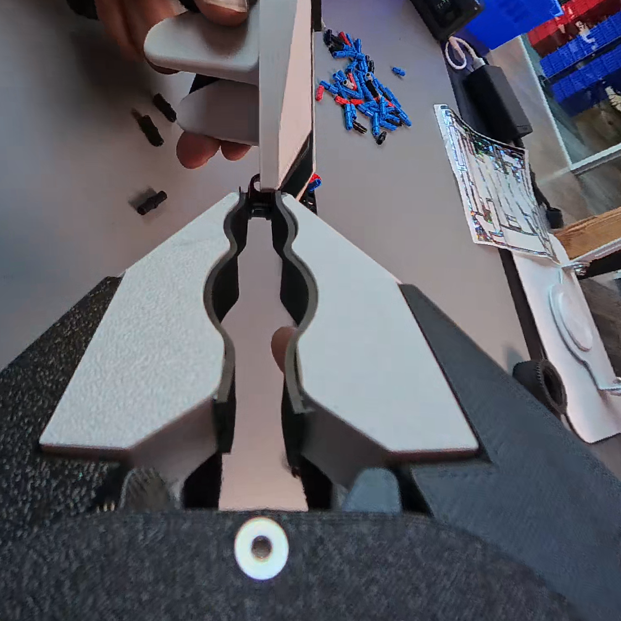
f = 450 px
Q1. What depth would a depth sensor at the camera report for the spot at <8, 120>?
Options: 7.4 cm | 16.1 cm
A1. 16.1 cm

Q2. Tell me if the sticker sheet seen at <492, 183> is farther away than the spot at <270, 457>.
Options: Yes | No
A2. Yes

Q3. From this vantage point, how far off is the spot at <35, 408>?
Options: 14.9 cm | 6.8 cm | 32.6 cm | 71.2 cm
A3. 6.8 cm

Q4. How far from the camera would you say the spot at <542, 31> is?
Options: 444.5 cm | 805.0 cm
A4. 444.5 cm

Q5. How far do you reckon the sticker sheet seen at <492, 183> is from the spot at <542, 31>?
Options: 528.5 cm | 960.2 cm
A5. 528.5 cm

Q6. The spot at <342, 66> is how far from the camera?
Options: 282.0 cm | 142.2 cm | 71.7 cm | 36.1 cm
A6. 36.1 cm

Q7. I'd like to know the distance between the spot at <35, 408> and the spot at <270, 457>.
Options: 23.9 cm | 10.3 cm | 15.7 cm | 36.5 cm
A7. 15.7 cm

